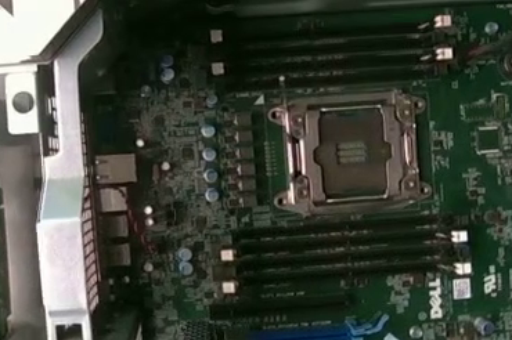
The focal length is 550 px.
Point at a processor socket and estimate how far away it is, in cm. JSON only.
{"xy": [350, 151], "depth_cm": 35.3}
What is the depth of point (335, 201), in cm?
35.3
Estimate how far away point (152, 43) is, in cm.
35.4
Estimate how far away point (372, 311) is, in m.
0.36
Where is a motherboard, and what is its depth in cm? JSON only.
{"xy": [332, 187], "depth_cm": 35.3}
